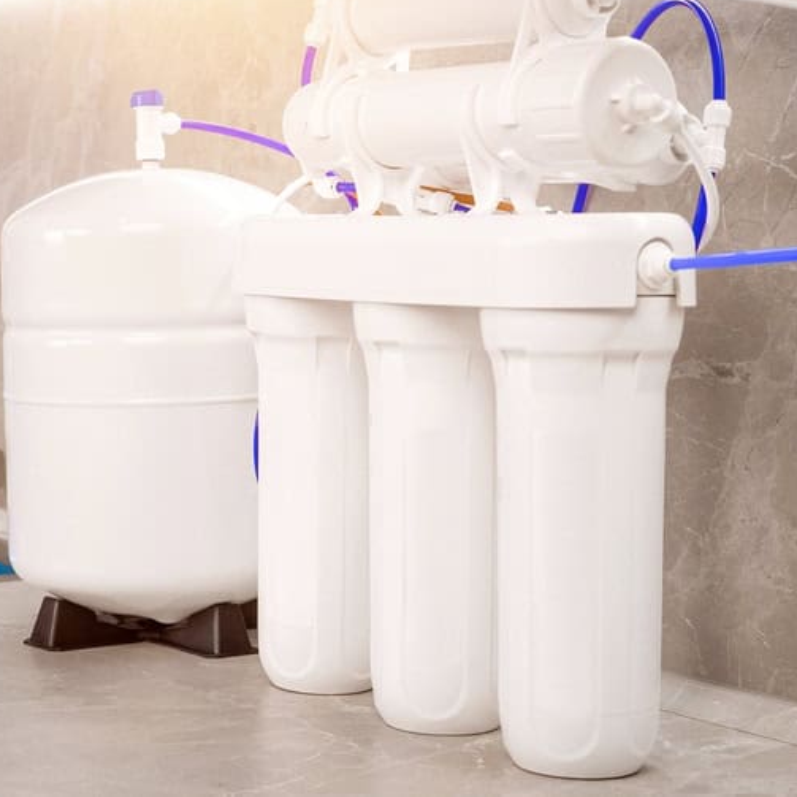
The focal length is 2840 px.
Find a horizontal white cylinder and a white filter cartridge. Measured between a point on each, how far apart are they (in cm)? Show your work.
Horizontal white cylinder: pixel (495, 118), depth ~ 179.8 cm
White filter cartridge: pixel (580, 530), depth ~ 175.4 cm
Offset in the image plane ~ 26.3 cm
Depth offset = 179.8 - 175.4 = 4.4 cm
Distance = sqrt(offset in the image plane**2 + depth offset**2) = sqrt(26.3**2 + 4.4**2) = 26.7 cm
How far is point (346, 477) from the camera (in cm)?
196.2
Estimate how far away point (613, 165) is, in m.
1.770
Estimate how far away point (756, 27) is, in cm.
198.4
